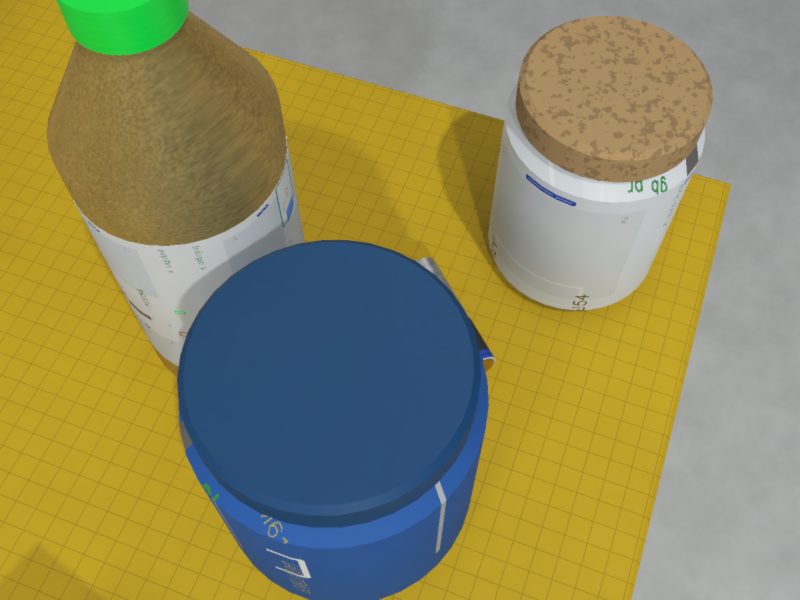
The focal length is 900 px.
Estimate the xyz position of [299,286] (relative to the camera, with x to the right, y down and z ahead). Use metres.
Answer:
(-0.028, -0.004, 0.251)

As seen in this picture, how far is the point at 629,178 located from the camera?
11.19 inches

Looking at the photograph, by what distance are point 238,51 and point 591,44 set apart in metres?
0.119

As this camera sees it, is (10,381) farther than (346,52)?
No

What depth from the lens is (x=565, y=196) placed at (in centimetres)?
29.4

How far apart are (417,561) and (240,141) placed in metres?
0.137

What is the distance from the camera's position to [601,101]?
285 mm

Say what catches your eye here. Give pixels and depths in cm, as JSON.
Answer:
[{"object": "bottle", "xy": [170, 156], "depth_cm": 23.3}]

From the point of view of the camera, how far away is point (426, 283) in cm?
25.2

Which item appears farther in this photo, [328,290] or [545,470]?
[545,470]

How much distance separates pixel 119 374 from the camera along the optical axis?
34.7 centimetres

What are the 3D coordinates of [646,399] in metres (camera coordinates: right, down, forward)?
(0.093, 0.038, 0.341)

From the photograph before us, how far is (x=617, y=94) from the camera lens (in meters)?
0.287

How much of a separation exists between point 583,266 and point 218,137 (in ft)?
0.483

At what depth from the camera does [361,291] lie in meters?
0.250

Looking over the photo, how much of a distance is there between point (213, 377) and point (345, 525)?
52 mm

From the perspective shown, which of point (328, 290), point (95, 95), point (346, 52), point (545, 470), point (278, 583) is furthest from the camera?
point (346, 52)

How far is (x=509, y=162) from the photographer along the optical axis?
31.0 centimetres
